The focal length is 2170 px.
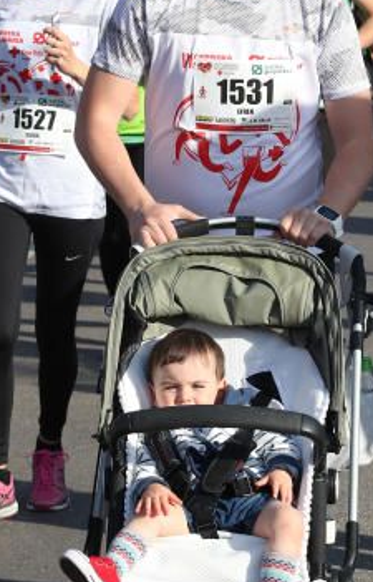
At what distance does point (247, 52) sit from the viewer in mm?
5798

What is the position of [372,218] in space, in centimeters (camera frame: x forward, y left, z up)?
(1398, -120, 47)

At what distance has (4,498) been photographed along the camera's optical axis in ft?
24.4

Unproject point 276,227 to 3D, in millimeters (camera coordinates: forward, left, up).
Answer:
(5682, -234, 165)

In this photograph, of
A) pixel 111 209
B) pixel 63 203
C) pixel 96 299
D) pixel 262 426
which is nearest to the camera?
pixel 262 426

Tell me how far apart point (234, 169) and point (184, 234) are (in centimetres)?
32

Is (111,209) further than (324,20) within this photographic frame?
Yes

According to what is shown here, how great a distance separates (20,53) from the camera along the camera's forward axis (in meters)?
7.61

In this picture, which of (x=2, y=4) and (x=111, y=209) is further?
(x=111, y=209)

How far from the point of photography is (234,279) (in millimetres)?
5649

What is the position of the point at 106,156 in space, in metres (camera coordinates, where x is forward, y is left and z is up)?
(5.89, 0.22, 0.36)

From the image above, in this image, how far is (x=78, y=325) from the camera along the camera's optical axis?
10.6 meters

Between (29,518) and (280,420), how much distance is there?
262cm

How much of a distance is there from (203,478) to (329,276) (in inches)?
26.9

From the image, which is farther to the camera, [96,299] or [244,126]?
[96,299]

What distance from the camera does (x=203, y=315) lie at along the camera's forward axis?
5656 mm

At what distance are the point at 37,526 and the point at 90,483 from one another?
1.99 feet

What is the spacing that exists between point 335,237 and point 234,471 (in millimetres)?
808

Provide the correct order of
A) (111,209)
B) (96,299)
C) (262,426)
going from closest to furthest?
(262,426)
(111,209)
(96,299)

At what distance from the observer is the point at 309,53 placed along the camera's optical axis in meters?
5.84

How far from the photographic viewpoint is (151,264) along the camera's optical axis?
560 centimetres

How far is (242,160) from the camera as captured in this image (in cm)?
588

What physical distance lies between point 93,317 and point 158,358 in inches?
212
